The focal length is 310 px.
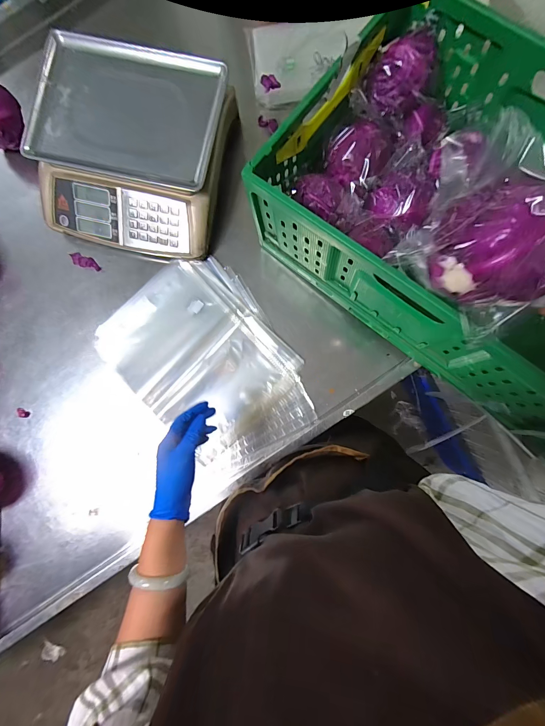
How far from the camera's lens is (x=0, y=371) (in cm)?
65.1

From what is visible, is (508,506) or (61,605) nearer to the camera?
(508,506)

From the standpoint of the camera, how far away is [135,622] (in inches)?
13.70

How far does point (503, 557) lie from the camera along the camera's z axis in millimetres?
210

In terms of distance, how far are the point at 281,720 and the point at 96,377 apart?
628 millimetres

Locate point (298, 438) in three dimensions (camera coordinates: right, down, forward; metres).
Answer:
(0.050, 0.143, 0.593)

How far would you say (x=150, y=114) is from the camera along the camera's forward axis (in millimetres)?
566

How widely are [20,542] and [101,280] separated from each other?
1.818 ft

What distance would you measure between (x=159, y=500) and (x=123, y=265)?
48.0 centimetres

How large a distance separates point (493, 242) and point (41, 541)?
0.879 metres

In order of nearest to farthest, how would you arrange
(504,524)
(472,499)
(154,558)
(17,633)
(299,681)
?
(299,681)
(504,524)
(472,499)
(154,558)
(17,633)

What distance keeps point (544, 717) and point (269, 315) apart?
0.589 m

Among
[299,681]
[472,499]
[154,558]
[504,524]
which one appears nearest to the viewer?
[299,681]

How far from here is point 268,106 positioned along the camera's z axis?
2.119ft

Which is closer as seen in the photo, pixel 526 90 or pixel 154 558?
pixel 154 558

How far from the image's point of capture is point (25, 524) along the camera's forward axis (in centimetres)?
62.3

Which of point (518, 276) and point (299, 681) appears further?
point (518, 276)

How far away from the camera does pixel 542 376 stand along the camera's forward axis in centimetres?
37.5

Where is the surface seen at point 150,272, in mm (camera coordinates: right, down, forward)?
(-251, -187, 642)

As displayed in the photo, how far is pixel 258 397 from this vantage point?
0.621 m

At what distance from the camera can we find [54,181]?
587mm

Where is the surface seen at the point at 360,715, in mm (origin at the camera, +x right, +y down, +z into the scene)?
(41, 164, 145)

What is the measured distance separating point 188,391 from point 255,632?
466mm
